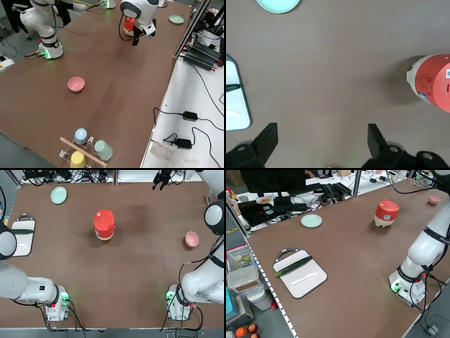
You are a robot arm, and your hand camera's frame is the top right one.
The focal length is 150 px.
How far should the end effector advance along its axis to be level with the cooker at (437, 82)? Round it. 28cm or so.
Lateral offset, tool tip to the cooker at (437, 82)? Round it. Close to 30cm to the right.
